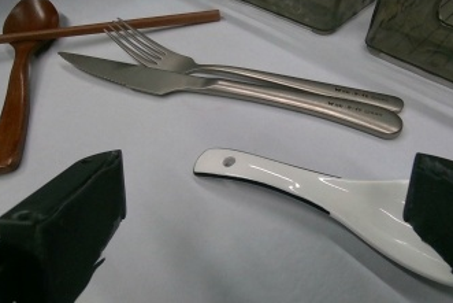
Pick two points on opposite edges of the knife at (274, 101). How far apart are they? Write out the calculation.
Real size: about 21.6 cm
Edge pixels: (70, 63), (402, 126)
Size in pixels = sqrt((402 - 70)^2 + (126 - 63)^2) = 338 px
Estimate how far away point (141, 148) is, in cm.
16.2
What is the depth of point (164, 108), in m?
0.18
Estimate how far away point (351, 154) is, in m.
0.15
